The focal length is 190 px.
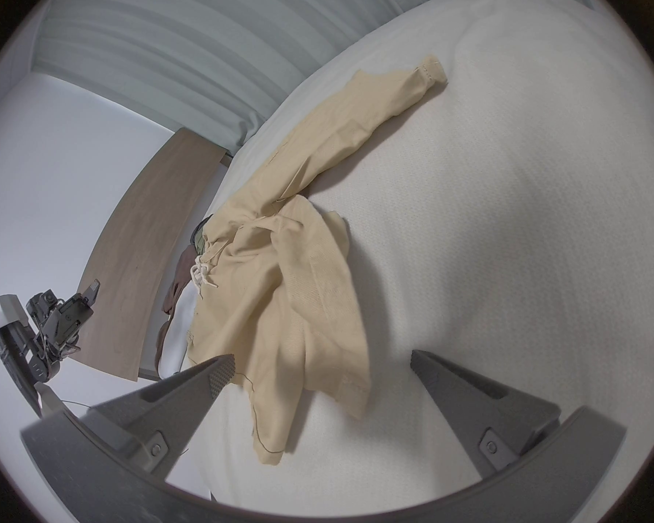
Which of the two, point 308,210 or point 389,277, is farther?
point 308,210

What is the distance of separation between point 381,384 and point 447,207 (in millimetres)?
87

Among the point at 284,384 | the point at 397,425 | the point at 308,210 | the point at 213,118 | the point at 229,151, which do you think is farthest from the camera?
the point at 229,151

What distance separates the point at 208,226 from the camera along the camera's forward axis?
276mm

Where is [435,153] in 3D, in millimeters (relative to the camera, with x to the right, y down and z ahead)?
(64, -63, 93)

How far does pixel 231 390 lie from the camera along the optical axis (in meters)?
0.16

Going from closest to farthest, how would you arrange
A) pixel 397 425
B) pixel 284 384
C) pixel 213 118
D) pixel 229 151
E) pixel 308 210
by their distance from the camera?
pixel 397 425 → pixel 284 384 → pixel 308 210 → pixel 213 118 → pixel 229 151

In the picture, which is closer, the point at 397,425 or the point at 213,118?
the point at 397,425

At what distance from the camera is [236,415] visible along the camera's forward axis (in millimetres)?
139

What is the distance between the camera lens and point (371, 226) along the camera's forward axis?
108 millimetres

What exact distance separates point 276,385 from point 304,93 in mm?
810

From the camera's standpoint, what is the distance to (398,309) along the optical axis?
3.18 inches

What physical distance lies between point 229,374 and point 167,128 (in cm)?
167.7

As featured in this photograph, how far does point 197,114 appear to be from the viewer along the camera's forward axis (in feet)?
2.83

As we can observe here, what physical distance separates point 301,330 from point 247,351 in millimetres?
70

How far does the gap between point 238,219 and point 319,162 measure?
13.3 centimetres

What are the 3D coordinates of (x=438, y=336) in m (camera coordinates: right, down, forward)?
(0.045, 0.030, 0.066)

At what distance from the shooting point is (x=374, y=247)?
101 mm

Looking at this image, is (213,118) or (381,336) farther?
(213,118)

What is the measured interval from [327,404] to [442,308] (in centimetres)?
7.6

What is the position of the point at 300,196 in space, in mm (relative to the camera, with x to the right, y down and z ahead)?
(-22, -55, 155)

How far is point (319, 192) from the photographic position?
15.9cm

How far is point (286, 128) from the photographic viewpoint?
1.321 ft
